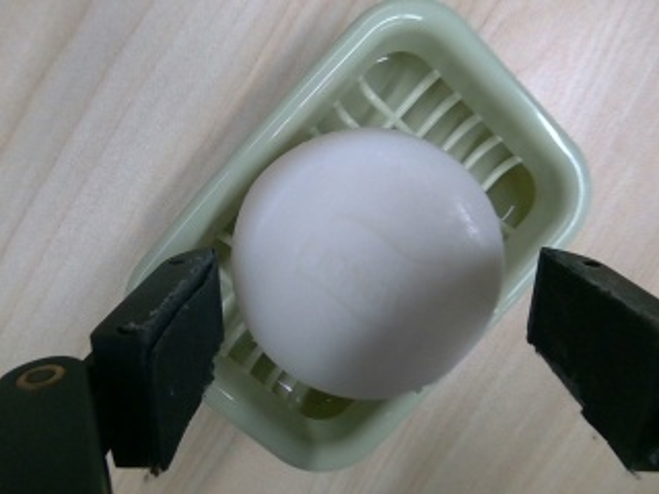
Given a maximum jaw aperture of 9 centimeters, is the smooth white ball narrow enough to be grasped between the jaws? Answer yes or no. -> Yes
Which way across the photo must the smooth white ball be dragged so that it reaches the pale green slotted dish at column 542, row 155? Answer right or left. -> right
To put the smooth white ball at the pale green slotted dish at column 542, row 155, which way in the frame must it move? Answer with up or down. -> up
